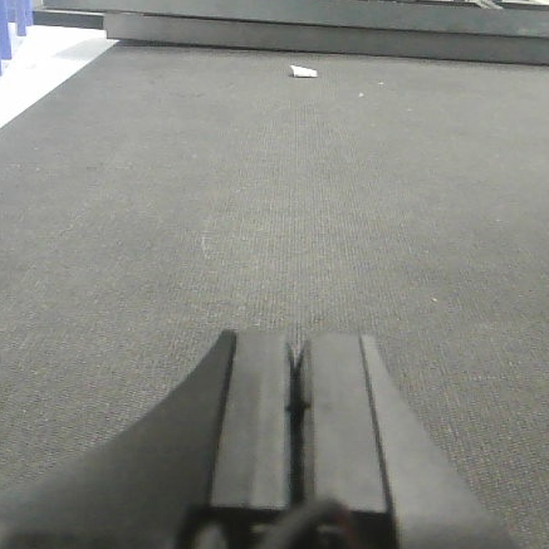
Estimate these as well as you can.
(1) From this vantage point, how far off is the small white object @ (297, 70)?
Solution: 84.7 cm
